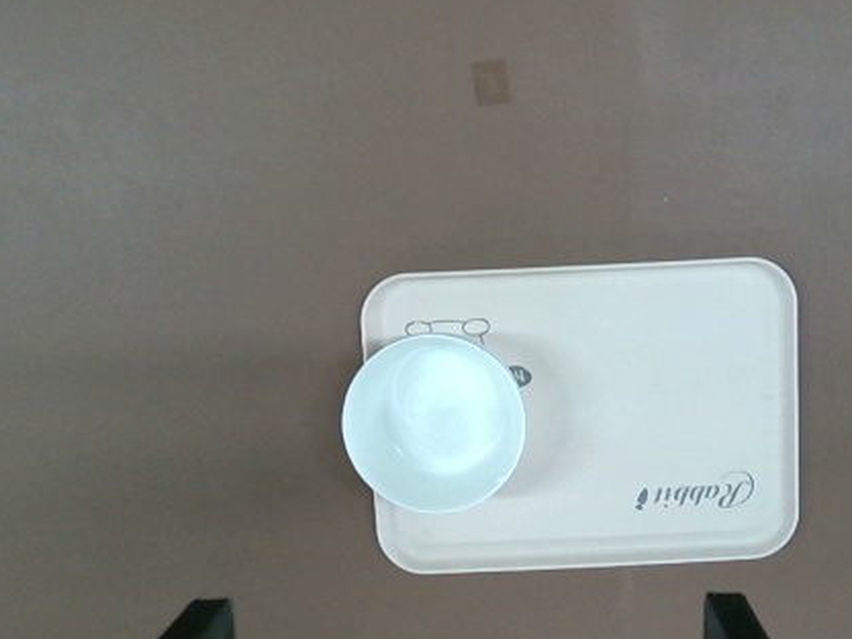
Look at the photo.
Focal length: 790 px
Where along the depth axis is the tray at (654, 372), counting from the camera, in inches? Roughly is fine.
22 in.
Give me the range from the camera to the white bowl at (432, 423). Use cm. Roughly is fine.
55 cm.
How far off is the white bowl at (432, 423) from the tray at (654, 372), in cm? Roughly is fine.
16 cm.
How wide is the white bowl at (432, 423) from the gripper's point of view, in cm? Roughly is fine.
12 cm.
